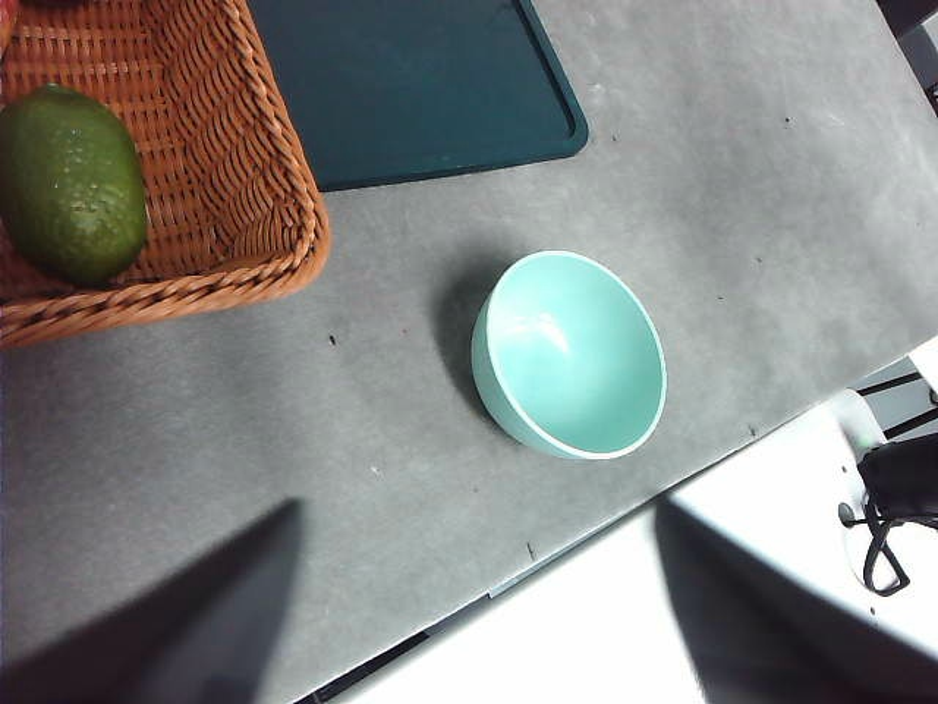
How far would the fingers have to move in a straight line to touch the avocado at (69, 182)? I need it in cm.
22.4
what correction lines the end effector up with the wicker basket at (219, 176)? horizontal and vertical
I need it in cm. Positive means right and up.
(-12.9, 3.7)
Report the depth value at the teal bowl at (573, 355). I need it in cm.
42.3
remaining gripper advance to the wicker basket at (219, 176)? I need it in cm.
23.1
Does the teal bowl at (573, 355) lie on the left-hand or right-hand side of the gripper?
right
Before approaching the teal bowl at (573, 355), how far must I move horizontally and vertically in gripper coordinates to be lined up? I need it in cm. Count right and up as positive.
(5.8, -7.9)
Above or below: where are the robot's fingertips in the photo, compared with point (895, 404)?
below
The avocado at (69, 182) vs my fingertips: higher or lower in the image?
higher
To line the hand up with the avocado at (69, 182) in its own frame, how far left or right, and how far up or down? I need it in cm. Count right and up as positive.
(-15.6, 4.3)
